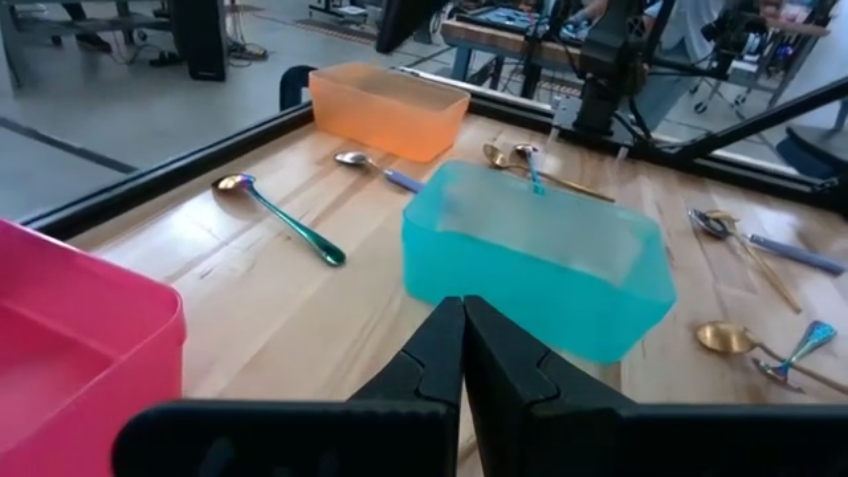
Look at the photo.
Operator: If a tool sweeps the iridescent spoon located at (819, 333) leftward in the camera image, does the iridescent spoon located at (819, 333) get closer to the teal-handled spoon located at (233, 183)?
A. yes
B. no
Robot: A
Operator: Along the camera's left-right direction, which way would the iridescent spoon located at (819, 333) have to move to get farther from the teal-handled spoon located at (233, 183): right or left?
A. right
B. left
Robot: A
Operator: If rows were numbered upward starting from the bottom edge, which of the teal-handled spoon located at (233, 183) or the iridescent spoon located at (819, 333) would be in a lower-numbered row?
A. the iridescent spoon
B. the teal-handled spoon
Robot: A
